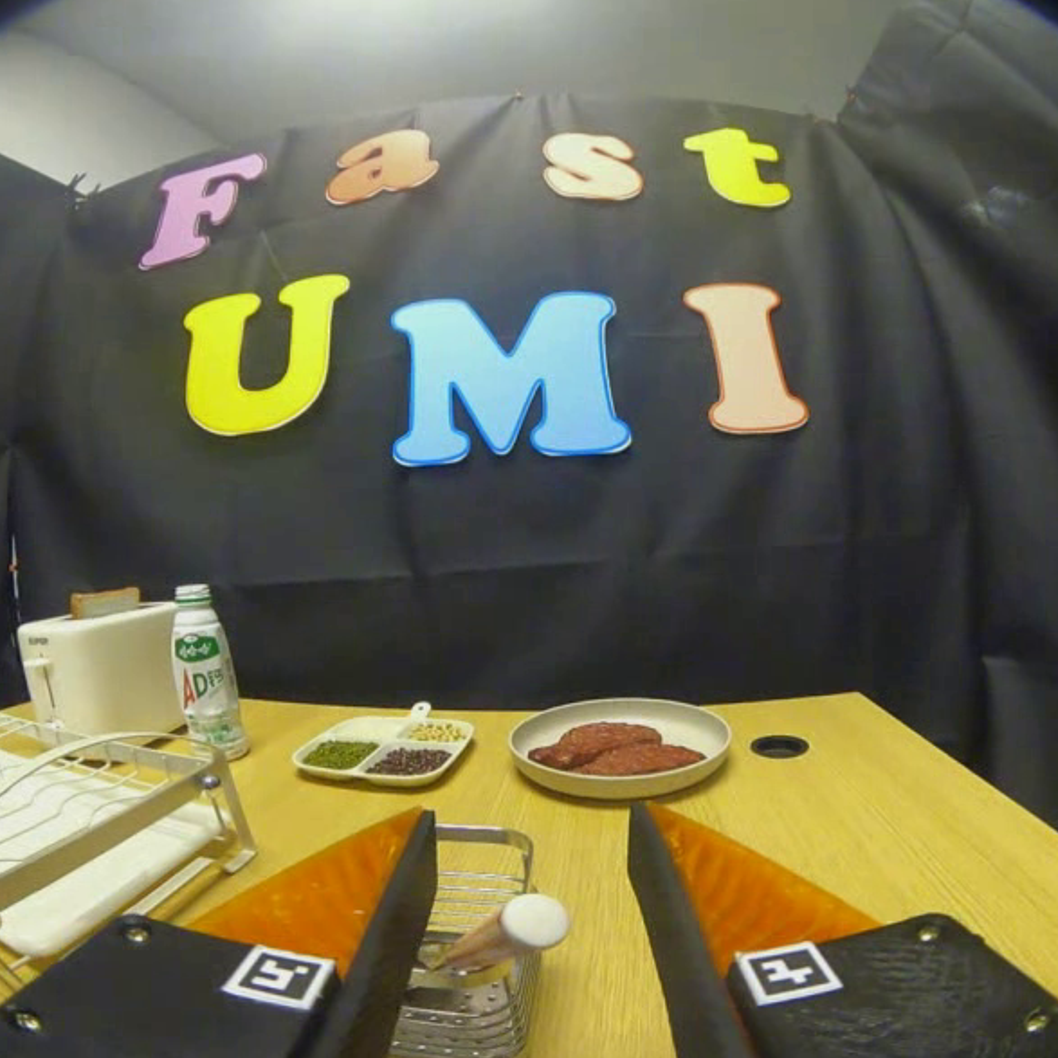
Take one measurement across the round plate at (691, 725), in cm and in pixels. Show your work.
Physical size: about 19.9 cm
Opposite edges: (510, 748), (727, 748)
Size in pixels = 727 - 510 = 217 px
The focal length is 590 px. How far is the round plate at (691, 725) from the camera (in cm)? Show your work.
Depth = focal length * physical size / size in pixels = 590 * 19.9 / 217 = 54.1 cm
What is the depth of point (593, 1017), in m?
0.193
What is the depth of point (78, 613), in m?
0.489
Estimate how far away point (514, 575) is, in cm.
83.7
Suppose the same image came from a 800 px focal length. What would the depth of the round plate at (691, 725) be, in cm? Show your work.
Depth = focal length * physical size / size in pixels = 800 * 19.9 / 217 = 73.4 cm
